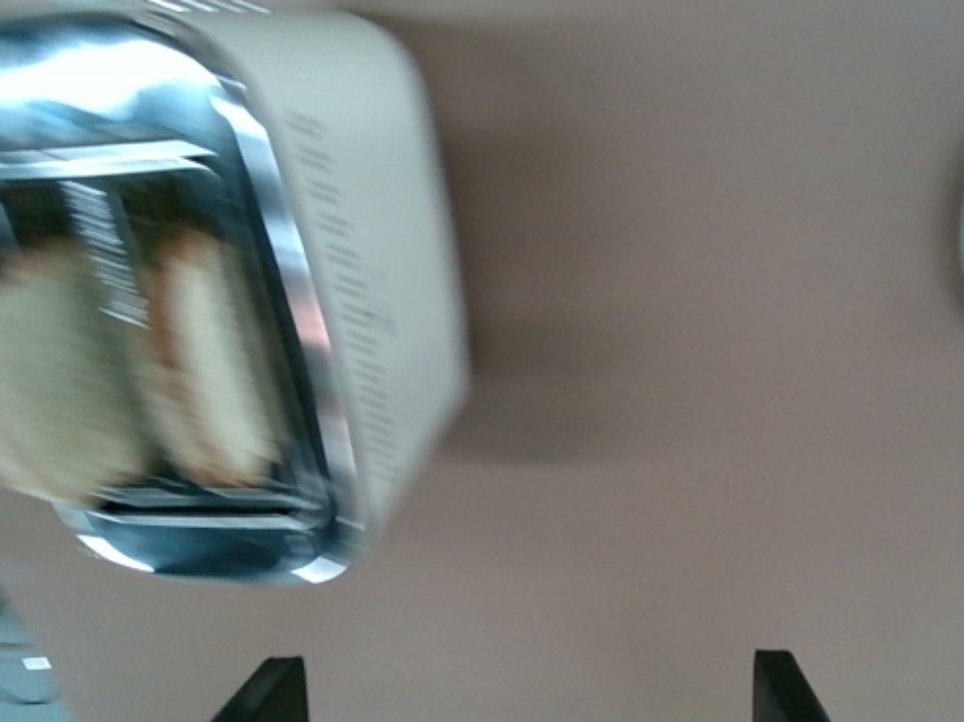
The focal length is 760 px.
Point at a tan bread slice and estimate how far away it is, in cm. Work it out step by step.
Pixel: (55, 421)
Endpoints: (6, 262), (79, 501)
Size in pixels = √((79 - 6)² + (501 - 262)²) = 250 px
Actual size ≈ 10.0 cm
Depth = focal length × actual size / size in pixels = 760 × 10.0 / 250 = 30.4 cm
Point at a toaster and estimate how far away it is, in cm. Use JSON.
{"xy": [271, 125], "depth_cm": 26.8}
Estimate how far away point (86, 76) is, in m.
0.258
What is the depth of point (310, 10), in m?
0.412
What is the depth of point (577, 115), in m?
0.416
